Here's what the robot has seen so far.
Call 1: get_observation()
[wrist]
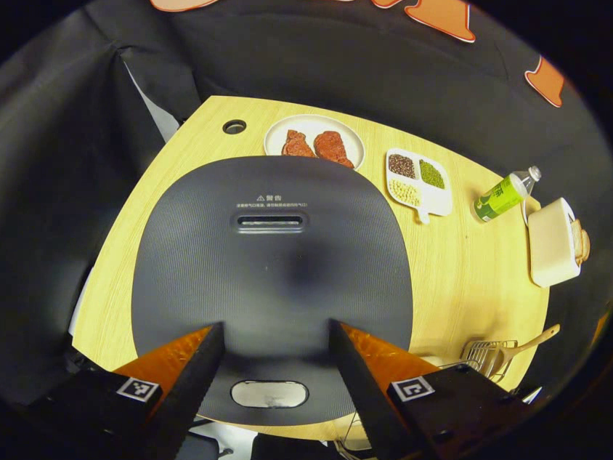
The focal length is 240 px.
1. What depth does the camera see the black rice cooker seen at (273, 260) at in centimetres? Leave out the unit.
15.6
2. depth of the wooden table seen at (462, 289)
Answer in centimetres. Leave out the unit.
36.2
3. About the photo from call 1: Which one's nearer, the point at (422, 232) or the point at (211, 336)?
point at (211, 336)
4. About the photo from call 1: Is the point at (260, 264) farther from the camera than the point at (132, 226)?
No
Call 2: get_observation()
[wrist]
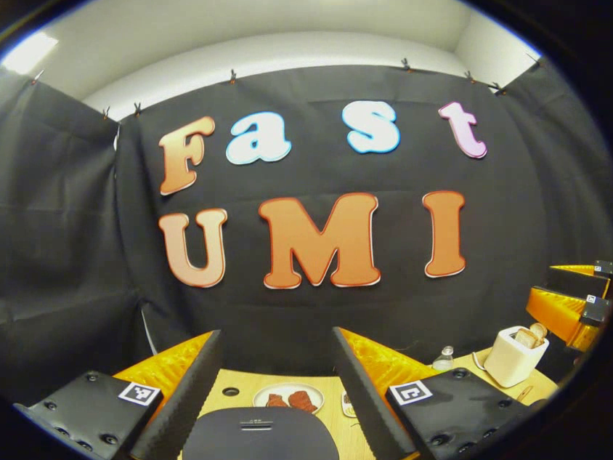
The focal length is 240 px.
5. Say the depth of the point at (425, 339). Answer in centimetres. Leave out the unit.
56.9
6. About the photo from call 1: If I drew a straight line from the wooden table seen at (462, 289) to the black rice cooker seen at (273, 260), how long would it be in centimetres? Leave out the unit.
40.2
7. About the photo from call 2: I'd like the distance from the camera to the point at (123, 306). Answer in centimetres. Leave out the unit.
69.6
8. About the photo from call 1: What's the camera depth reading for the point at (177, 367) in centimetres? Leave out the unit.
7.9
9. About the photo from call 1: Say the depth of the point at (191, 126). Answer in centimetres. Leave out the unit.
46.2
